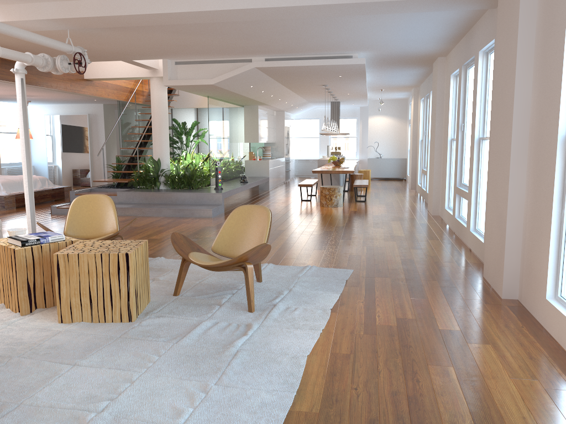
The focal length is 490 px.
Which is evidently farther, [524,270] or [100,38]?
[100,38]

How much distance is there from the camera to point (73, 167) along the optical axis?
13.6 m

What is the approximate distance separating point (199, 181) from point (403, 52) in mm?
4492

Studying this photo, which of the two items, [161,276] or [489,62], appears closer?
[161,276]

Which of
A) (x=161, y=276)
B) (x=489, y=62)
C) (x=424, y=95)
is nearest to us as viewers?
(x=161, y=276)

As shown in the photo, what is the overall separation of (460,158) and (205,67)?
4.45m

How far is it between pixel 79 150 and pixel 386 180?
965 cm

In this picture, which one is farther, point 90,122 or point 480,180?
point 90,122

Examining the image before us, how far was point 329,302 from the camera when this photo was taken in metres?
3.97

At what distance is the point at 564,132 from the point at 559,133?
27 mm

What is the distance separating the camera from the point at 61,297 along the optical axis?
3.52 metres

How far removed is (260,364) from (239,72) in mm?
6221

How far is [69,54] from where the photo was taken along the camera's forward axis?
7898 millimetres

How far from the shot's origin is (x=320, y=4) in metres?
4.78

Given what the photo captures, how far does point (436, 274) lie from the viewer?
4.81 m

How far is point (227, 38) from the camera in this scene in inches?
265

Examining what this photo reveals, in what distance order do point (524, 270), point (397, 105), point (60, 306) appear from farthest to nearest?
point (397, 105) > point (524, 270) > point (60, 306)

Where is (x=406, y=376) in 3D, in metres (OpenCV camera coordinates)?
(0.69, 0.92, 2.73)

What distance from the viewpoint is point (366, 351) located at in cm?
305

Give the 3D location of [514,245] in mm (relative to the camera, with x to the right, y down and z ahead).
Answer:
(1887, 272, 3990)

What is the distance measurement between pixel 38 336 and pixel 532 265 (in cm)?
359

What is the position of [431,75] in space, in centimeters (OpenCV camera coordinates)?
(308, -283, 1014)

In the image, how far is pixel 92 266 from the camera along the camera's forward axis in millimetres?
3492
